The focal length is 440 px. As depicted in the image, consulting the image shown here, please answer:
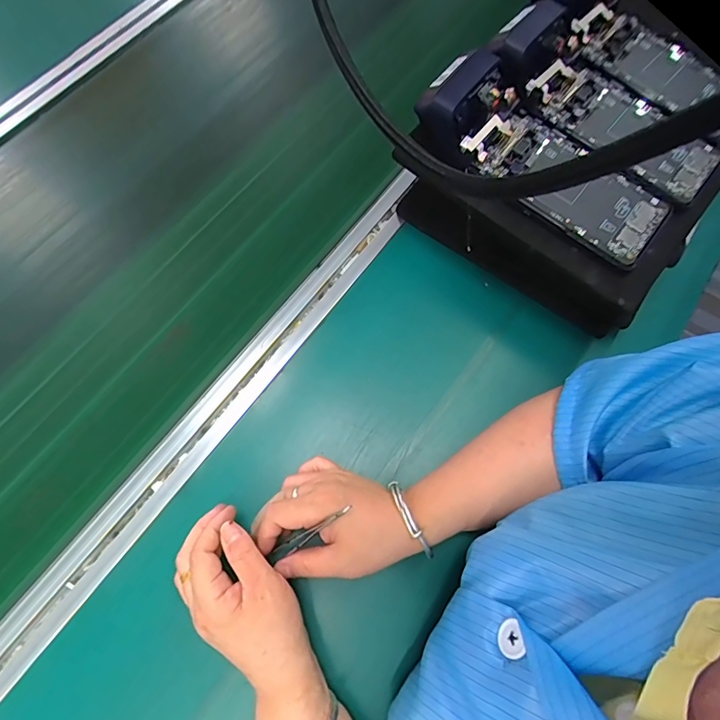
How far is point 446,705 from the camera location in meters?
0.256

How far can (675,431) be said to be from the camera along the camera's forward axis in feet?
0.792

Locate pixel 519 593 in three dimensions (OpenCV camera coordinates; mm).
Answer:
(94, 138, 260)

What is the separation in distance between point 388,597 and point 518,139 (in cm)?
41.7

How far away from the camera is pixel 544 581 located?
249mm

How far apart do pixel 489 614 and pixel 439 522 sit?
74 mm

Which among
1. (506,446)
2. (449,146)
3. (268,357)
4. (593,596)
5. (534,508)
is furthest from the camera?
(268,357)

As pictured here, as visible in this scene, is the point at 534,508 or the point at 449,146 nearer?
the point at 534,508

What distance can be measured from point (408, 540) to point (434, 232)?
30.7cm

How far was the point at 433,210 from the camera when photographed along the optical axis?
1.436 feet

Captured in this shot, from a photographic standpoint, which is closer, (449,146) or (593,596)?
(593,596)

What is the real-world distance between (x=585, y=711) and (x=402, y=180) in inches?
16.15

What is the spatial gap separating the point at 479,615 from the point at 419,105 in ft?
1.280

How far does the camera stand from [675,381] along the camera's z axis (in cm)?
26.7

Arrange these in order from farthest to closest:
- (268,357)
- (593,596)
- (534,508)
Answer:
(268,357), (534,508), (593,596)

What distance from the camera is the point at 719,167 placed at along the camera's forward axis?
1.213ft

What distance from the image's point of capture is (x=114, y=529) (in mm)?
389

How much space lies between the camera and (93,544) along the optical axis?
1.269ft

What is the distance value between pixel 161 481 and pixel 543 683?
0.335m

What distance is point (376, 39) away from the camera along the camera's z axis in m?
1.115

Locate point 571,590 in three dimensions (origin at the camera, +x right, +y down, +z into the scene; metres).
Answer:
(0.114, 0.124, 0.239)

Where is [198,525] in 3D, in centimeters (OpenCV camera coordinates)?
(-12.8, 13.0, 34.8)

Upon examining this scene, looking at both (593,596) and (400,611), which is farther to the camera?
(400,611)
